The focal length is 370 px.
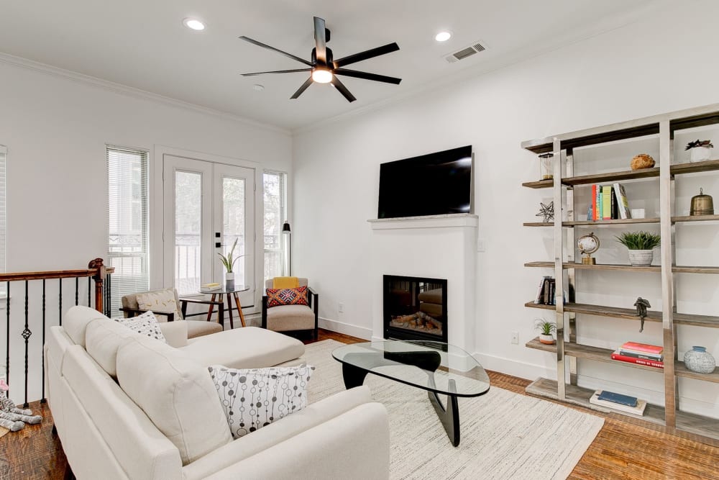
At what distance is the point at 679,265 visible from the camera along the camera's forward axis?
105 inches

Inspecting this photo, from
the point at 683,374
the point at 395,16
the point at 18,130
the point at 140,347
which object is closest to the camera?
the point at 140,347

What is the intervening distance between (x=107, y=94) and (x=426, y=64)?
3.42m

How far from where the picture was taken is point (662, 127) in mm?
2473

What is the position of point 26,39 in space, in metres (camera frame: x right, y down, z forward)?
(-2.83, -1.69, 3.17)

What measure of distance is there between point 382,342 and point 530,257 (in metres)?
1.55

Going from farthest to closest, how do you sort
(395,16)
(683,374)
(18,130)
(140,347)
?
(18,130) → (395,16) → (683,374) → (140,347)

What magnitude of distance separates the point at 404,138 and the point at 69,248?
3.75m

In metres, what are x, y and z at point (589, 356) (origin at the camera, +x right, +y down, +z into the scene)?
(1.72, 0.87, 2.79)

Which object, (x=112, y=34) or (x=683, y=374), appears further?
(x=112, y=34)

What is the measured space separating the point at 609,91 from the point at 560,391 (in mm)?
2401

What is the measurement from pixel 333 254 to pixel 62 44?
3.51 m

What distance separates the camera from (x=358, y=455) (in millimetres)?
1335

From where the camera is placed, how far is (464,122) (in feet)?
12.6

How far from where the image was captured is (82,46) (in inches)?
129

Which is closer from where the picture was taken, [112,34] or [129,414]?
[129,414]

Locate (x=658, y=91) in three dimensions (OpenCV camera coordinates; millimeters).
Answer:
(2216, -1099, 2773)

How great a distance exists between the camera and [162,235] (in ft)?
14.6

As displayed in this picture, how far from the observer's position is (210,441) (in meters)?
1.16

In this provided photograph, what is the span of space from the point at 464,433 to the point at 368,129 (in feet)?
11.8

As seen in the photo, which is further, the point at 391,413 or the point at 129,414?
the point at 391,413

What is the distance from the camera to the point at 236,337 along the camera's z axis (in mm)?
3125

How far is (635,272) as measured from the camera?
282 cm
